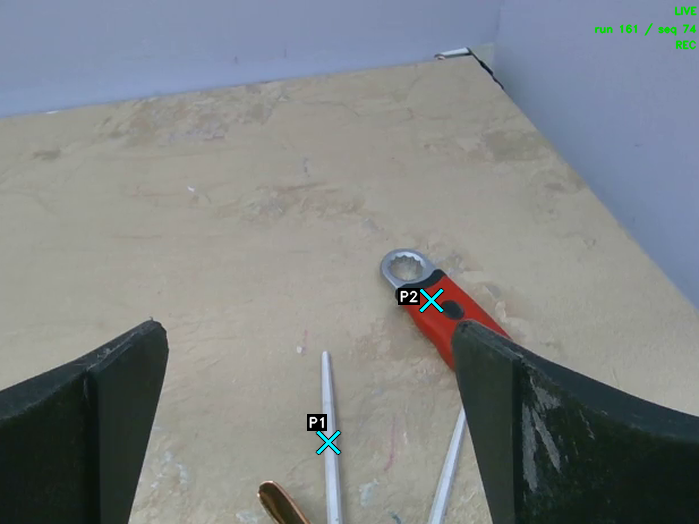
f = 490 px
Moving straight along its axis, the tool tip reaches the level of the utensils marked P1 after 0.006 m.
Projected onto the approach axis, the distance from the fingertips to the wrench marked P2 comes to 0.081 m.
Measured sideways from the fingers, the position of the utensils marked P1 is 0.009 m to the right.
